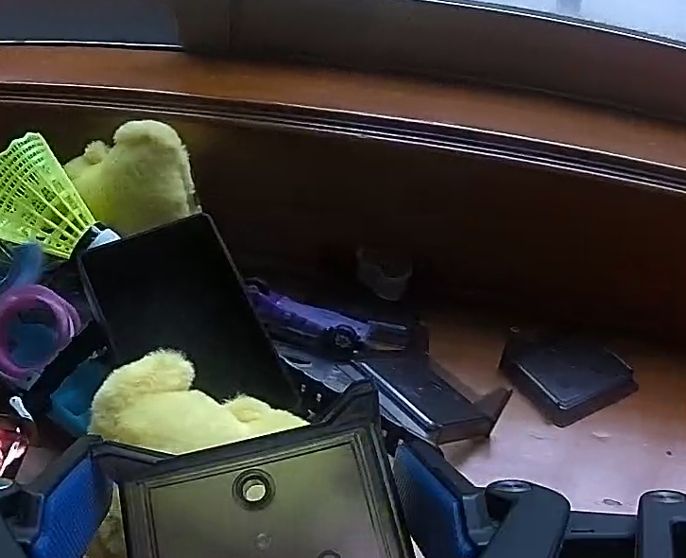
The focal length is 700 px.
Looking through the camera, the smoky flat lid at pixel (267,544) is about 117 millimeters away.
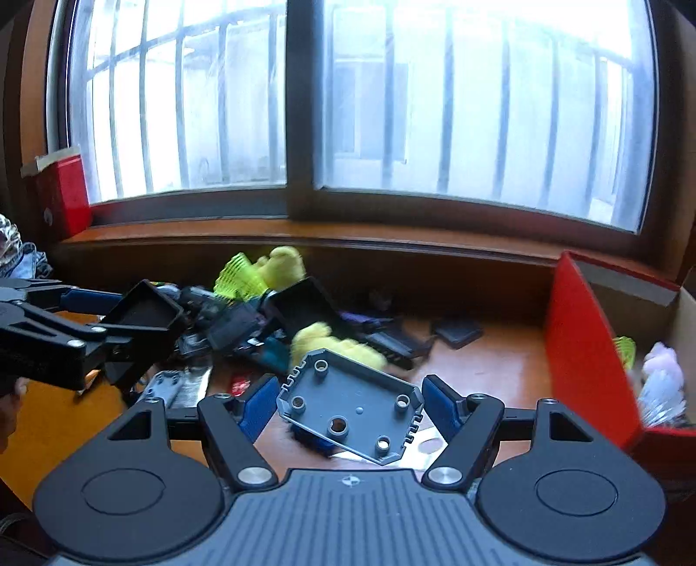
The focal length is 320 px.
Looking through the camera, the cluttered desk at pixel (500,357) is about 373 millimeters away.
